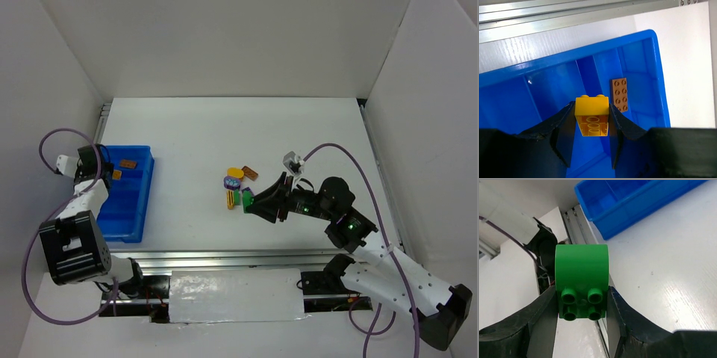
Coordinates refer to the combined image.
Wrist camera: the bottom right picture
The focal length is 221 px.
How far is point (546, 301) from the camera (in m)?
0.11
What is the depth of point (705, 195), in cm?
50.5
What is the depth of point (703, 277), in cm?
40.1
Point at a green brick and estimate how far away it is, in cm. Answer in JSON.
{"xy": [581, 273], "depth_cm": 12.8}
